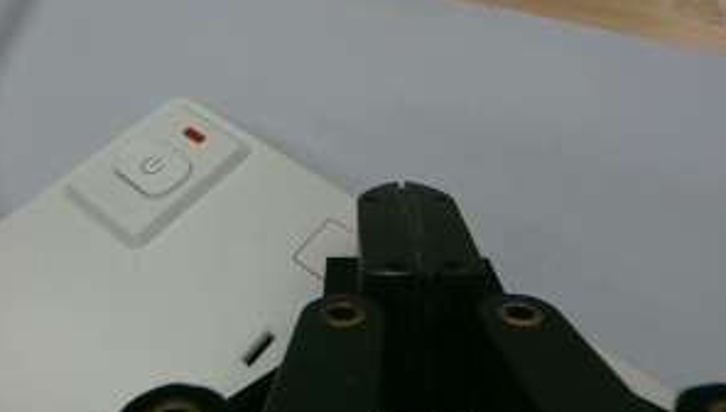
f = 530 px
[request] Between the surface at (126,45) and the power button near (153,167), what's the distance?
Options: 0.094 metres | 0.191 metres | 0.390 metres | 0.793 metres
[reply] 0.094 metres
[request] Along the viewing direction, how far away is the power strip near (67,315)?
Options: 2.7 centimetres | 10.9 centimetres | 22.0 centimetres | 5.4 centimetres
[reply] 10.9 centimetres
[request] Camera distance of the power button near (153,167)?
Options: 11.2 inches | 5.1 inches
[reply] 5.1 inches
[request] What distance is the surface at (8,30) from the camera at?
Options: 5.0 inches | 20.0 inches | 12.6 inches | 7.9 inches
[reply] 7.9 inches
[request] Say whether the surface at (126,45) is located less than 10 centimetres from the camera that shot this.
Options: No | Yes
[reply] No
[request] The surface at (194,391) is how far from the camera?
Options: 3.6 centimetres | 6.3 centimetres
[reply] 6.3 centimetres
